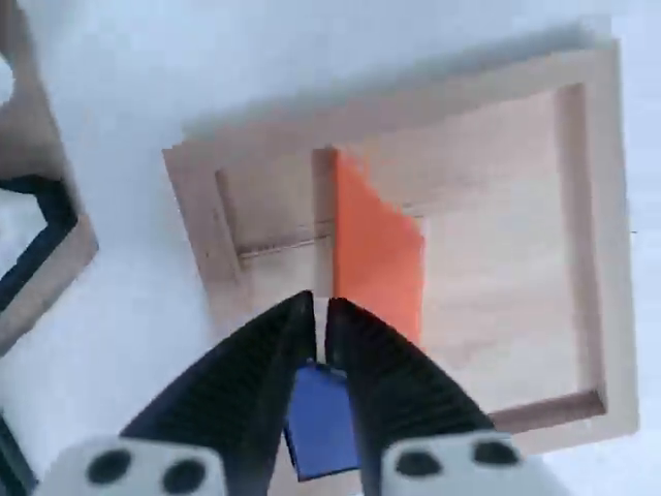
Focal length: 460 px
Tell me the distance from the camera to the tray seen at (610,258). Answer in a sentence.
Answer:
From where the picture was taken, the tray seen at (610,258) is about 142 millimeters away.
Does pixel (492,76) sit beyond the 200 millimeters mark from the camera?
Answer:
no
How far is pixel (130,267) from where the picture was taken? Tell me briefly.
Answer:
From the lens, pixel (130,267) is about 138 millimeters away.
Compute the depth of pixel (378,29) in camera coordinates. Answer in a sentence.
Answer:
From the viewpoint of this photo, pixel (378,29) is 123 millimeters away.
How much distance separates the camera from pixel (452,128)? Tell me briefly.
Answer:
The distance from the camera to pixel (452,128) is 131 millimeters.
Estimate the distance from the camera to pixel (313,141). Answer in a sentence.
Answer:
As far as I can tell, pixel (313,141) is 130 millimeters from the camera.
